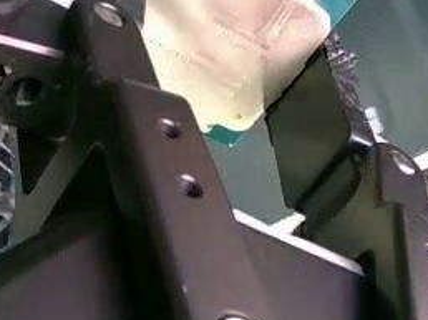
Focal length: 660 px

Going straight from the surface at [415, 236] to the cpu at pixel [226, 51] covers 7 centimeters.
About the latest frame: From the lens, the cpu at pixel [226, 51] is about 15 centimeters away.
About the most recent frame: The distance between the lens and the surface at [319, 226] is 13 centimeters.
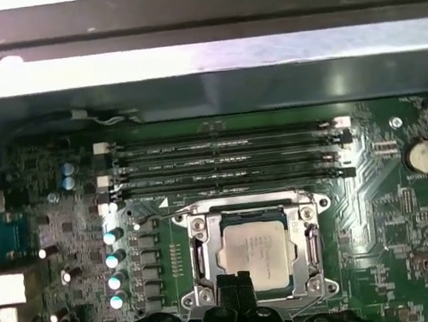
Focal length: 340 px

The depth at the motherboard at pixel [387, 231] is 22 centimeters.
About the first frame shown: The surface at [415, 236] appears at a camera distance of 10 centimeters.
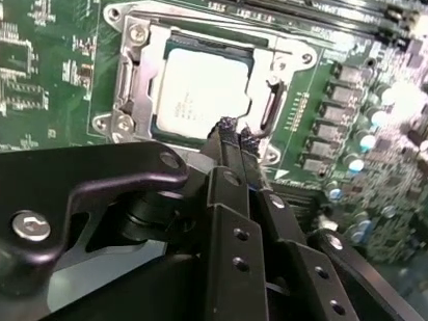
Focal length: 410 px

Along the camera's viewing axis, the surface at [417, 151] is 23 centimeters out.
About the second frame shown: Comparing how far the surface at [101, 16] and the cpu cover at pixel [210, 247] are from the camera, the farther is the cpu cover at pixel [210, 247].
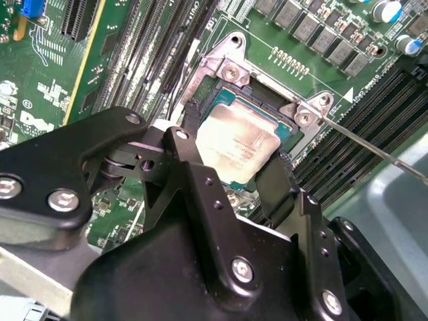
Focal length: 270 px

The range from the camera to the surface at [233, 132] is 14 centimeters.
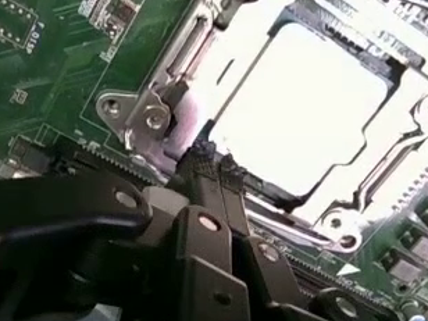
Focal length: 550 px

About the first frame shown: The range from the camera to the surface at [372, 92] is 28 centimeters.
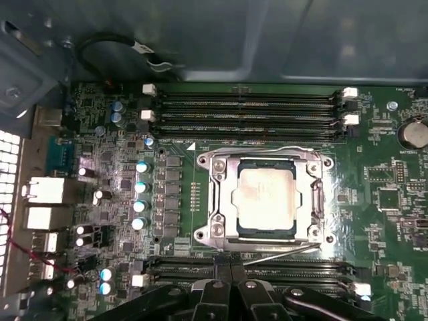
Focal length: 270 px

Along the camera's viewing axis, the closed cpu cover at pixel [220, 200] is 19 centimeters out.
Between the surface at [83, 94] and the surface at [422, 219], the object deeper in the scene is the surface at [83, 94].
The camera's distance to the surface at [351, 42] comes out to 16 centimeters.
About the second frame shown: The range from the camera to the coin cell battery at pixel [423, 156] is 21 centimeters.
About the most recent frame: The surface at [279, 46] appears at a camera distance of 17 centimeters.
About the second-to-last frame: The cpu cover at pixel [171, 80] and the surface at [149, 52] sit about 1 centimeter from each other.
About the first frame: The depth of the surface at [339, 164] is 13 centimeters.
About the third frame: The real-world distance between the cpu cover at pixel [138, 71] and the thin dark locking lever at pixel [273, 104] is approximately 7 centimeters.
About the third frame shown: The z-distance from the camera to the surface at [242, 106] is 21 centimeters.
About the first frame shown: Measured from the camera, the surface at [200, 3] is 14 centimeters away.
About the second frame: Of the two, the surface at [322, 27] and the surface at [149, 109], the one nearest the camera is the surface at [322, 27].
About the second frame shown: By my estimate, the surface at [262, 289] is 21 centimeters from the camera.
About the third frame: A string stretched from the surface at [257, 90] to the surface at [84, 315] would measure 16 centimeters.
